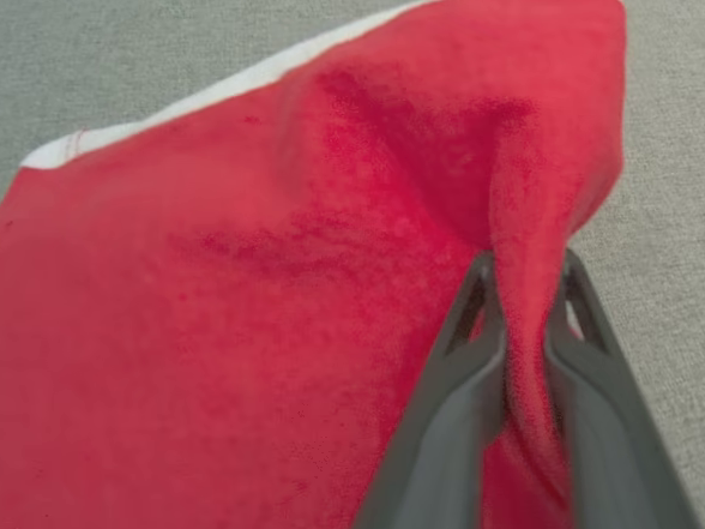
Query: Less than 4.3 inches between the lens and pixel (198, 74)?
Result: No.
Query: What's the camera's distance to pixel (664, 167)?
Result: 7.9 inches.
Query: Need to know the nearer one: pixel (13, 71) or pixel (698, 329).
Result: Pixel (698, 329).
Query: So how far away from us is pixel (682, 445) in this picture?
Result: 6.0 inches.
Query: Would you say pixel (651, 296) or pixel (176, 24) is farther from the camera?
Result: Pixel (176, 24).
